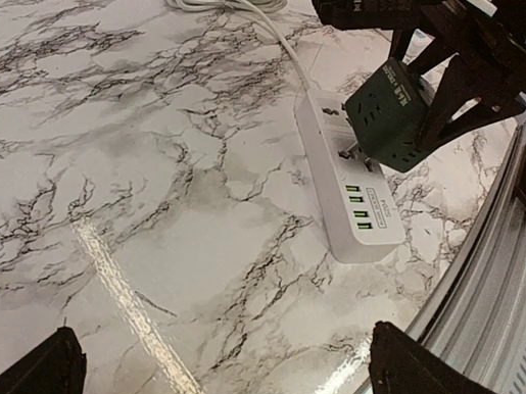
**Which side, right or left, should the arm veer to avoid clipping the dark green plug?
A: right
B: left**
B

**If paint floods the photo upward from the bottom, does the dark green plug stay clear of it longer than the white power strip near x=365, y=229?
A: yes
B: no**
A

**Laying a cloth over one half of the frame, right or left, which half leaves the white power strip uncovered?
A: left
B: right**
A

